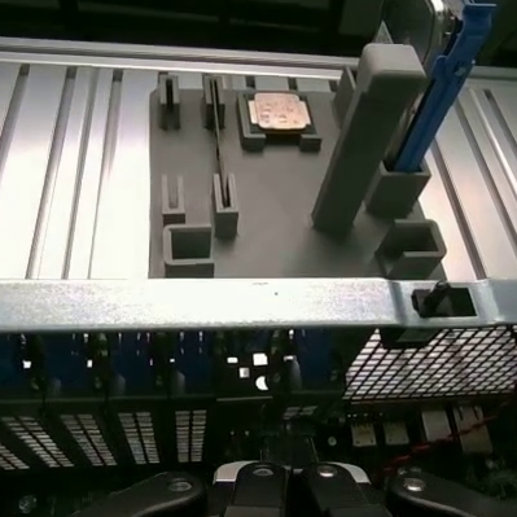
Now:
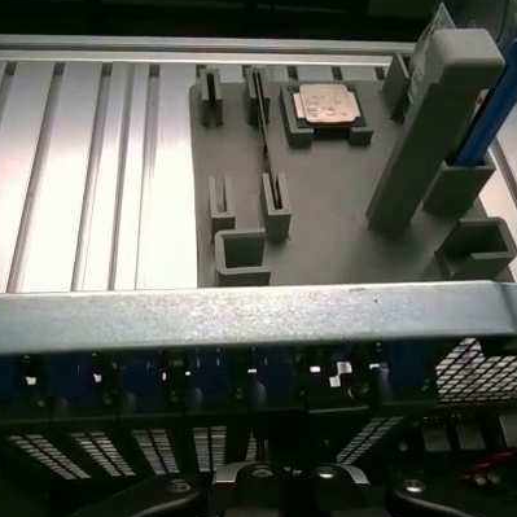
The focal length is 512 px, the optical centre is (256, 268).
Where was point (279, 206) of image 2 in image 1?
[227, 204]
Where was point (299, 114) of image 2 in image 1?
[253, 120]
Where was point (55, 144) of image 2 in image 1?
[17, 141]
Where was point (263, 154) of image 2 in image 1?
[216, 156]
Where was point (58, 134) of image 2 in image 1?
[21, 131]
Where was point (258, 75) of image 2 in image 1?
[214, 83]
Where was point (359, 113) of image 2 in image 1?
[309, 121]
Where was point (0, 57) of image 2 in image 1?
out of view
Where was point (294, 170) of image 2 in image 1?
[246, 172]
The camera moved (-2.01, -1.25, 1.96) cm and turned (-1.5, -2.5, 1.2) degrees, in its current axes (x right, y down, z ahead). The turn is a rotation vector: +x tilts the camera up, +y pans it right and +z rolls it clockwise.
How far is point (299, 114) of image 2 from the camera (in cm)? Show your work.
In image 1: (253, 120)
Lens distortion: small
Corrected for the turn = (253, 120) rotated by (1.5, 2.5, -1.2) degrees = (272, 105)
Disparity in x = 272 - 299 = -27 px
Pixels from centre = 272 - 256 = 16 px
Depth = (focal length * move right - pixels from centre * move ahead) / disparity = (512 * (-2.01) - 16 * 1.96) / (-27) = (-1029.12 - 31.36) / (-27) = -1060.48 / (-27) = 39.3 cm
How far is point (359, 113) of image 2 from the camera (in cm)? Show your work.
In image 1: (309, 121)
Lens distortion: small
Corrected for the turn = (309, 121) rotated by (1.5, 2.5, -1.2) degrees = (329, 104)
Disparity in x = 329 - 359 = -30 px
Pixels from centre = 329 - 256 = 73 px
Depth = (focal length * move right - pixels from centre * move ahead) / disparity = (512 * (-2.01) - 73 * 1.96) / (-30) = (-1029.12 - 143.08) / (-30) = -1172.2 / (-30) = 39.1 cm
